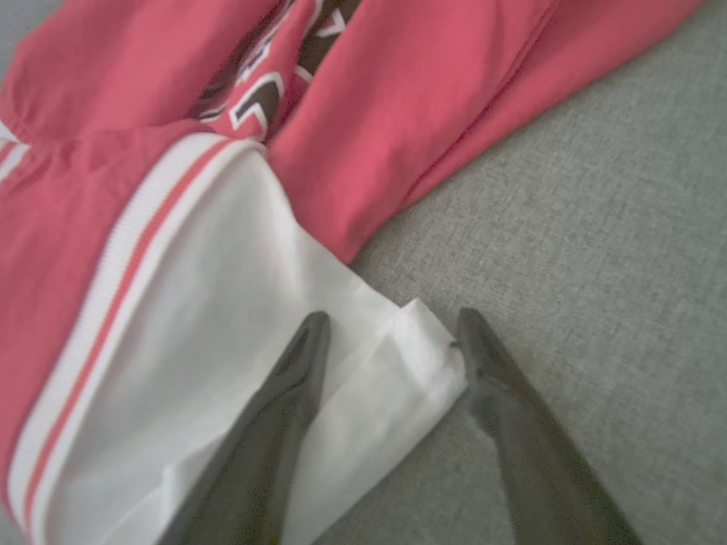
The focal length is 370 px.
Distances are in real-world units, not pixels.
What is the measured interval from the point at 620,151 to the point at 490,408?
83 mm

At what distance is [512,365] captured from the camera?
80 millimetres

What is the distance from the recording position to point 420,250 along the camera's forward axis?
0.350 ft

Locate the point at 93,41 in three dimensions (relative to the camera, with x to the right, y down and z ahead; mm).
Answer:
(-100, -86, 142)

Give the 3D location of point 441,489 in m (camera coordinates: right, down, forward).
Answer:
(0.019, 0.054, 0.087)

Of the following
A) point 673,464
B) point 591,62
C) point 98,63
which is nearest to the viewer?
point 673,464

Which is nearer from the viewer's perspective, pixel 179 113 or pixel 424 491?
pixel 424 491

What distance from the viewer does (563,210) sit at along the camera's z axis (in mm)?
100

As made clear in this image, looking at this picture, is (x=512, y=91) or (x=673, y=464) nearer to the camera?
(x=673, y=464)

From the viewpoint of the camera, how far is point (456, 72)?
10.3 centimetres

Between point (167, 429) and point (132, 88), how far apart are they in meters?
0.107

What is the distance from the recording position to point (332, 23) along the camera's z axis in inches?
4.56

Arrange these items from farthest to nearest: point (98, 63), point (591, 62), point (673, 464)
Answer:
point (98, 63), point (591, 62), point (673, 464)

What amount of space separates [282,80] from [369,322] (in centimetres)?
7.4

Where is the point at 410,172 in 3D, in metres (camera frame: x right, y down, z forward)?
(0.013, -0.028, 0.104)

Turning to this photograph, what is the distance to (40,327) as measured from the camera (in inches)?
3.47

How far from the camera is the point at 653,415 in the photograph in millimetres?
81

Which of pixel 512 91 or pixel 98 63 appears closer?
pixel 512 91

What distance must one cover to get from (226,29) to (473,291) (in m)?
0.113

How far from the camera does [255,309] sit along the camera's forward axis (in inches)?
3.89

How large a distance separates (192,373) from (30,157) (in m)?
0.086

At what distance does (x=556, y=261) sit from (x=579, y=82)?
5.5cm

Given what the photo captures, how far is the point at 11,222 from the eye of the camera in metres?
0.104
